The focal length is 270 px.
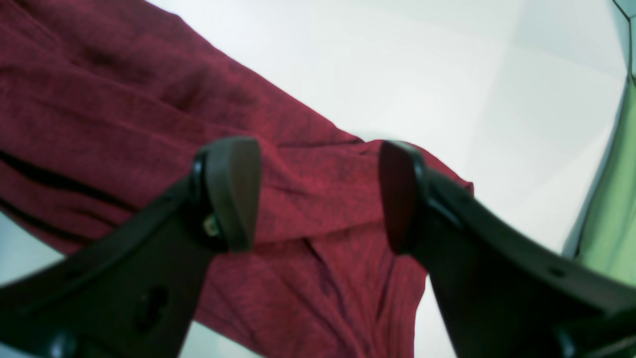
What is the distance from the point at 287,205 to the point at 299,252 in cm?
3.4

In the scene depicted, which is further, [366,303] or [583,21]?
[583,21]

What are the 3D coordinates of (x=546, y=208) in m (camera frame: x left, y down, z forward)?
(-0.212, 0.027, 0.251)

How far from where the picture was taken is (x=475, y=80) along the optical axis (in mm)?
235

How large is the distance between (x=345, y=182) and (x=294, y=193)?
3.7 centimetres

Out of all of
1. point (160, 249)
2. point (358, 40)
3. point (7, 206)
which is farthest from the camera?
point (358, 40)

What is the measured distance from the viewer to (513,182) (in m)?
0.242

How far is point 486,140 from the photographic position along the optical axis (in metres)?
0.236

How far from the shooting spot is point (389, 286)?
20.4cm

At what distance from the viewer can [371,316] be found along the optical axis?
0.652 feet

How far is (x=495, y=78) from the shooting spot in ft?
0.789

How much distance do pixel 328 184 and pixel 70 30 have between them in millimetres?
179

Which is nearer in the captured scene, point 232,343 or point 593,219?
point 232,343

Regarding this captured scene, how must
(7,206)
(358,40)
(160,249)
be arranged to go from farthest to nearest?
1. (358,40)
2. (7,206)
3. (160,249)

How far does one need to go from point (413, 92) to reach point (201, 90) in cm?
15.8

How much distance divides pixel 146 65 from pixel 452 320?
0.649 ft

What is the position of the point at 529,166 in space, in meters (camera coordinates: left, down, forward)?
(-0.192, -0.012, 0.247)

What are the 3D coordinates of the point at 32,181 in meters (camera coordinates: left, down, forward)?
(0.161, 0.001, 0.151)

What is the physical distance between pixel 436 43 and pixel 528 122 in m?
0.115

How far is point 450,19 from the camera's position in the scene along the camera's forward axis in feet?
0.755

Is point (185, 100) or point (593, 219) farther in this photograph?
point (593, 219)

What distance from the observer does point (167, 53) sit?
6.53 inches

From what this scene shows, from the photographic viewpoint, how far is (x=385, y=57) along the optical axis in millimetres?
213
